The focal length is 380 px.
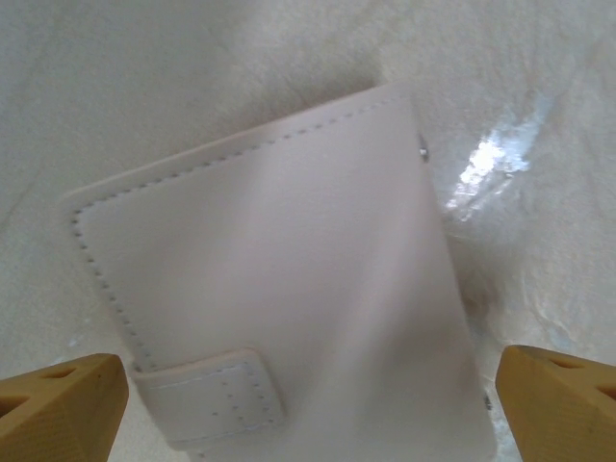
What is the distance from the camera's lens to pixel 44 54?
0.293 ft

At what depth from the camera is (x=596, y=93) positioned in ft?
0.296

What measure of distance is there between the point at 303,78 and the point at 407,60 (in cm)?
2.5

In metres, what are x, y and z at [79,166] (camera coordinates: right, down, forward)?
(-0.058, -0.016, 0.096)

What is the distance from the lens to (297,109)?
92 millimetres

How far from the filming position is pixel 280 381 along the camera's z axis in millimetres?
90

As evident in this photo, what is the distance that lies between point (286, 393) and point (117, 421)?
1.67 inches

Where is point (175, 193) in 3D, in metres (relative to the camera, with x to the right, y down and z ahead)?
(-0.027, -0.007, 0.079)

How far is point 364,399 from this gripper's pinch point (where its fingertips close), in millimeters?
17

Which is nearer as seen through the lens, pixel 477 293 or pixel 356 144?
pixel 356 144

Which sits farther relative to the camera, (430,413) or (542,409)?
(430,413)

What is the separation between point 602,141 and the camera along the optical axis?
0.093 meters

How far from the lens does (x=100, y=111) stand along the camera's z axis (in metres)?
0.092

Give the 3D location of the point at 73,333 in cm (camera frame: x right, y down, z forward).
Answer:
(-6.7, 3.0, 10.7)

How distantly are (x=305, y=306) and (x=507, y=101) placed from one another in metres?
0.070

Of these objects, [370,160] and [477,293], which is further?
[477,293]

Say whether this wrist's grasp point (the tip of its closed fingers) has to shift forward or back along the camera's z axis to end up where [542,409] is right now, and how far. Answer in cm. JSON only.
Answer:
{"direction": "back", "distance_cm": 1.7}

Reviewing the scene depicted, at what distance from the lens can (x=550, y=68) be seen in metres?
0.089

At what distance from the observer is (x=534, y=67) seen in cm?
8.9

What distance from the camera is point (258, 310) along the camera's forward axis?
0.085m

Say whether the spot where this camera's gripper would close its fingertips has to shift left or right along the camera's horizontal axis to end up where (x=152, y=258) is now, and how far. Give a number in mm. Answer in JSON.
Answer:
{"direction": "left", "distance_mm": 34}

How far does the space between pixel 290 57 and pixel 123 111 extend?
4.3cm

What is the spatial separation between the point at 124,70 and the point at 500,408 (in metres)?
0.142

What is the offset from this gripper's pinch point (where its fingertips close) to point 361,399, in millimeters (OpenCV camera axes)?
(14, 9, 0)
